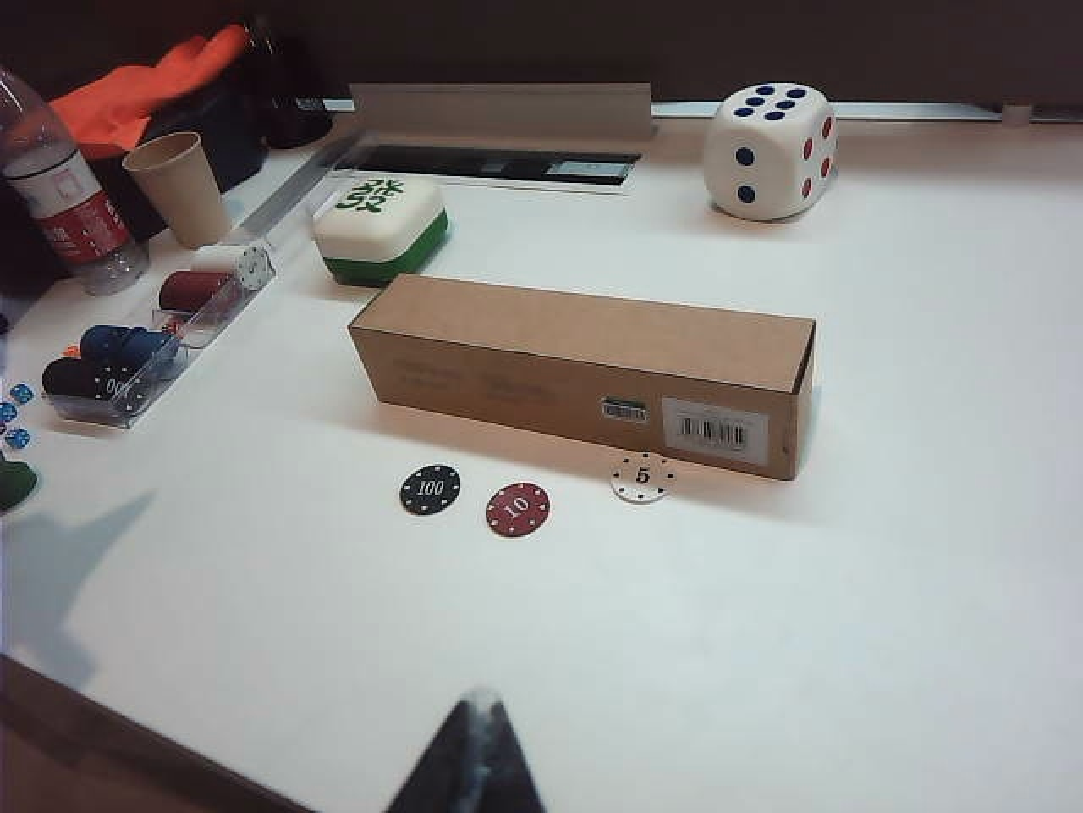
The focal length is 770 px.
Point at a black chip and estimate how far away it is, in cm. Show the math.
Location: (432, 492)
Edges: (400, 500), (459, 480)
Size in pixels = √((459 − 400)² + (500 − 480)²) = 62 px
Real size ≈ 3.9 cm
Depth = focal length × real size / size in pixels = 770 × 3.9 / 62 = 48.4 cm
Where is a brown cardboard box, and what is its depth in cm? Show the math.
Location: (584, 371)
Edges: (570, 438), (588, 295)
Size in pixels = √((588 − 570)² + (438 − 295)²) = 144 px
Real size ≈ 9.1 cm
Depth = focal length × real size / size in pixels = 770 × 9.1 / 144 = 48.7 cm
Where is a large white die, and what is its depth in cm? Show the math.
Location: (770, 151)
Edges: (770, 83), (770, 222)
Size in pixels = 222 − 83 = 139 px
Real size ≈ 11.1 cm
Depth = focal length × real size / size in pixels = 770 × 11.1 / 139 = 61.5 cm
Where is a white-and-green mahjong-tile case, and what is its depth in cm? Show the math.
Location: (381, 229)
Edges: (318, 251), (442, 201)
Size in pixels = √((442 − 318)² + (251 − 201)²) = 134 px
Real size ≈ 11.5 cm
Depth = focal length × real size / size in pixels = 770 × 11.5 / 134 = 66.1 cm
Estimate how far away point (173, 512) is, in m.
0.510
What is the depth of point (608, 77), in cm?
79.4
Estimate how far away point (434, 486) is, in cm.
48.2
